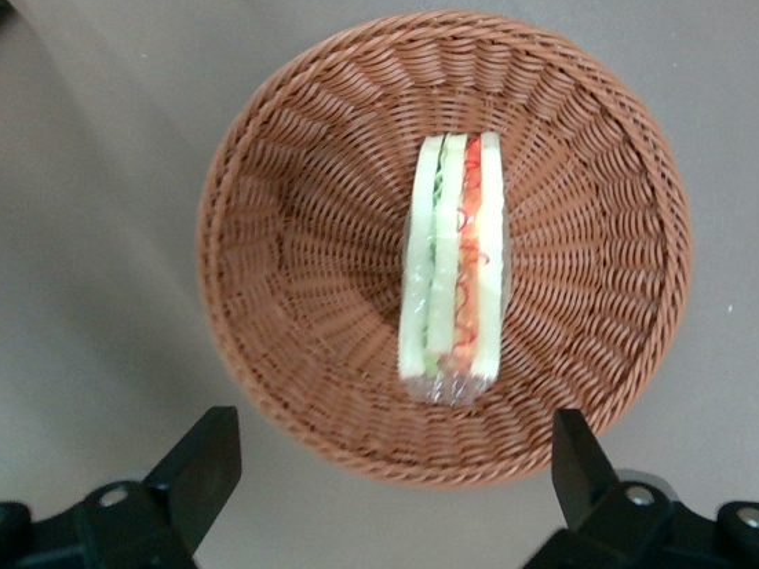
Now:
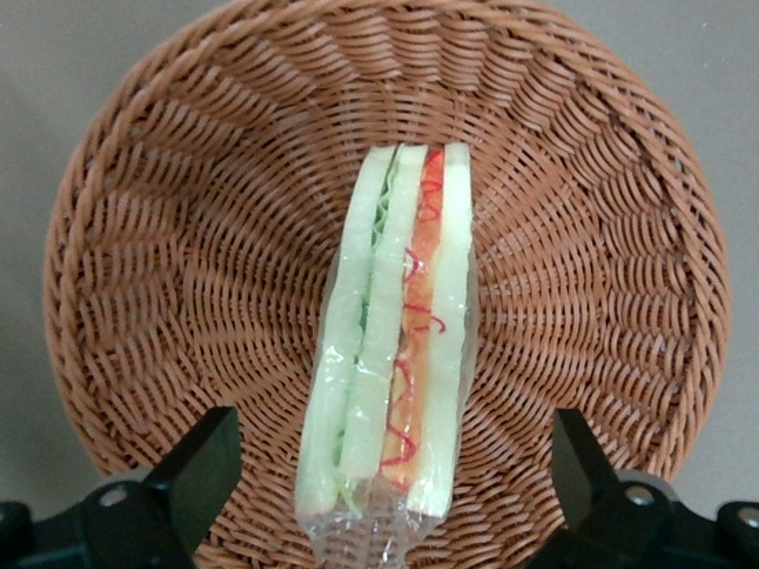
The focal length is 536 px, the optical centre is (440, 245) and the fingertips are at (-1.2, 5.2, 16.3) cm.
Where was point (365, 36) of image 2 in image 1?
[422, 57]
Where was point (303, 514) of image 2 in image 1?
[406, 377]
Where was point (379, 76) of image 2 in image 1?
[429, 83]
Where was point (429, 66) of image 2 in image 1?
[466, 76]
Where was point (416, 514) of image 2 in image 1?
[478, 377]
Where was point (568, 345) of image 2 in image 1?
[575, 282]
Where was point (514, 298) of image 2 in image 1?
[533, 246]
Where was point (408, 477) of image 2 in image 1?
[472, 352]
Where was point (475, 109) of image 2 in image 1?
[501, 105]
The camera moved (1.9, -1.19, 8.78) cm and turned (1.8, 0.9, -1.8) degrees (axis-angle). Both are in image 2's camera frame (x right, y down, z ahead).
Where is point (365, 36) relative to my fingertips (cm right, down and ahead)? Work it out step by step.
In image 1: (422, 57)
Lens distortion: small
With the camera's turn undone = (422, 57) rotated by (-1.8, -0.9, 1.8) degrees = (419, 75)
Shift in x = 419 − 365 = 54 px
Pixels from centre = 419 − 440 = -21 px
Depth = (focal length × move right − pixels from centre × move ahead) / shift = (536 × 1.9 − (-21) × 8.78) / 54 = (1018.4 − (-184.38)) / 54 = 1202.78 / 54 = 22.3 cm
Right of the camera = (x − centre x) × depth / focal length = (365 − 440) × 22.3 / 536 = -3.1 cm
Down from the camera = (y − centre y) × depth / focal length = (36 − 245) × 22.3 / 536 = -8.7 cm
From the fingertips = (right, down, depth) − fingertips = (-3.1, -8.7, 22.3) − (-1.2, 5.2, 16.3) = (-1.9, -13.9, 6.0) cm
Would the fingertips close on that exact spot? no
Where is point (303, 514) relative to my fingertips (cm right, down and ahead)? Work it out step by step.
In image 1: (406, 377)
Lens distortion: small
With the camera's turn undone = (406, 377) rotated by (-1.8, -0.9, 1.8) degrees = (393, 394)
Shift in y = 394 − 514 = -120 px
Pixels from centre = 394 − 245 = 149 px
Depth = (focal length × move down − pixels from centre × move ahead) / shift = (536 × (-1.19) − 149 × 8.78) / (-120) = (-637.84 − 1308.22) / (-120) = -1946.06 / (-120) = 16.2 cm
Right of the camera = (x − centre x) × depth / focal length = (303 − 440) × 16.2 / 536 = -4.1 cm
Down from the camera = (y − centre y) × depth / focal length = (514 − 245) × 16.2 / 536 = 8.1 cm
From the fingertips = (right, down, depth) − fingertips = (-4.1, 8.1, 16.2) − (-1.2, 5.2, 16.3) = (-2.9, 2.9, -0.1) cm
Would the fingertips close on that exact spot? no
